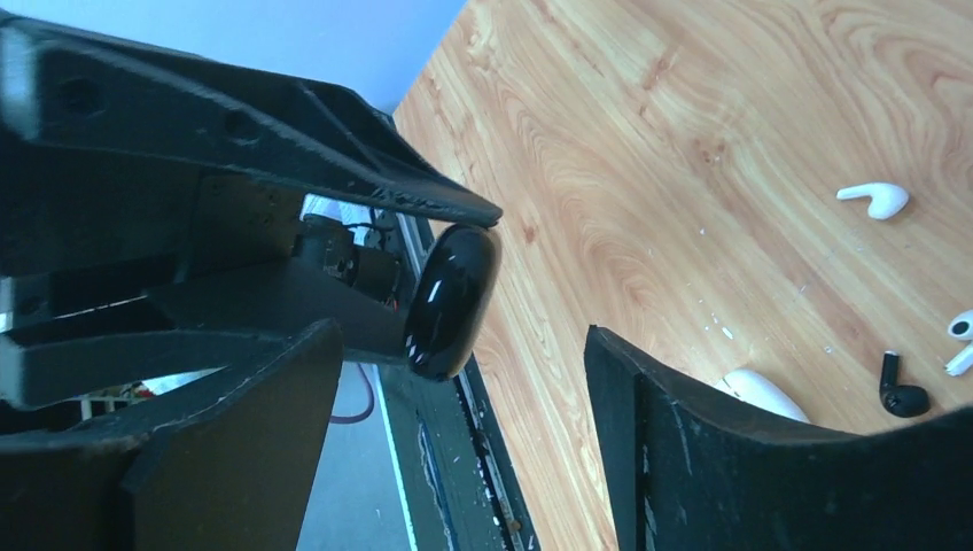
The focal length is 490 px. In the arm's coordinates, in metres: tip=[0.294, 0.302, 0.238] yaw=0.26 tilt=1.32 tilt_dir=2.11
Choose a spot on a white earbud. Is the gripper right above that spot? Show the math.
White earbud: pixel (889, 198)
Where the gripper would land: (461, 332)
Error right in the image ≈ 0.091 m
Error up in the image ≈ 0.085 m
Image right, in the arm's axes = (cos(yaw), sin(yaw)) = (cos(0.26), sin(0.26)) = (0.966, 0.257)
Image up, in the arm's axes = (-sin(yaw), cos(yaw)) = (-0.257, 0.966)
Move = error right × image right + error up × image up = 0.091 × (0.966, 0.257) + 0.085 × (-0.257, 0.966) = (0.066, 0.105) m
Target = tip + move = (0.294, 0.302) + (0.066, 0.105) = (0.360, 0.407) m
Distance to move = √(0.066² + 0.105²) = 0.124 m
Lined up (within 0.02 m)? 0.124 ≥ 0.02, so no
